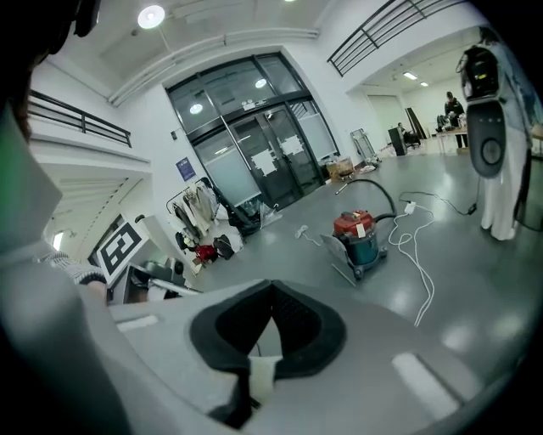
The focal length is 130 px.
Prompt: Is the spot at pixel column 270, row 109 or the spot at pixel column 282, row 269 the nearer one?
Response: the spot at pixel column 282, row 269

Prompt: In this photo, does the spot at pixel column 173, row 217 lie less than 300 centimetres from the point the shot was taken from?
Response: yep

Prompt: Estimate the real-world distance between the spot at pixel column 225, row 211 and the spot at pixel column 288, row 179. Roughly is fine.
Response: 176 centimetres

